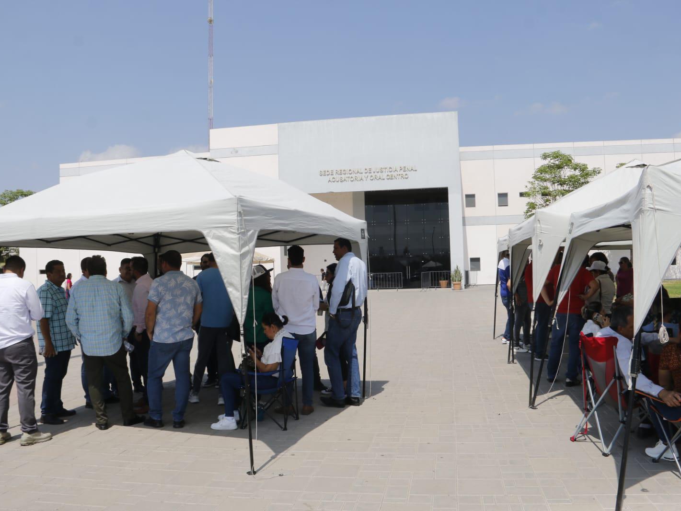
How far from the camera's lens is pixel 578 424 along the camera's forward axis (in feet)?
18.4

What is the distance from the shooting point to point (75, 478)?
187 inches

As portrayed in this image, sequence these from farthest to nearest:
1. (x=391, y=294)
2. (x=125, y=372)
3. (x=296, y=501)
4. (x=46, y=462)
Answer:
(x=391, y=294), (x=125, y=372), (x=46, y=462), (x=296, y=501)

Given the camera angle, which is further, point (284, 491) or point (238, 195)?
point (238, 195)

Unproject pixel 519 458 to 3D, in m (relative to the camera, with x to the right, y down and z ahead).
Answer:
(1.58, 1.79, 4.94)

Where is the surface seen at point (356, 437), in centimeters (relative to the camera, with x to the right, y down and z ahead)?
(16, 184, 566)

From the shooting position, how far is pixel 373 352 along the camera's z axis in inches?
437

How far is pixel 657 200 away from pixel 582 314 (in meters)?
3.78

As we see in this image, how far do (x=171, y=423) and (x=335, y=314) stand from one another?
87.9 inches

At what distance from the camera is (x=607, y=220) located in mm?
5017

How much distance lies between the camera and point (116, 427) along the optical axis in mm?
6252

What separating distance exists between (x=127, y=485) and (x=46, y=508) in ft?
1.99

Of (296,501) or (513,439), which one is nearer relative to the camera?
(296,501)

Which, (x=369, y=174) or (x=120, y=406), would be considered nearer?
(x=120, y=406)

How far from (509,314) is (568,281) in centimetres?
352

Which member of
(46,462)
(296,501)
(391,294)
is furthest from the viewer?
(391,294)

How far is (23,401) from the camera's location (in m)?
5.70

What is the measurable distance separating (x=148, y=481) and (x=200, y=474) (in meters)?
0.42

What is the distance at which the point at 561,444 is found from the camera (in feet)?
17.2

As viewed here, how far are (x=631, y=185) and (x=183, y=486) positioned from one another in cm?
592

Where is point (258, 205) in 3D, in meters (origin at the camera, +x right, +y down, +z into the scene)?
(-0.77, -0.47, 5.27)

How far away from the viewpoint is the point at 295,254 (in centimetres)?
642

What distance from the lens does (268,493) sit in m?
4.31
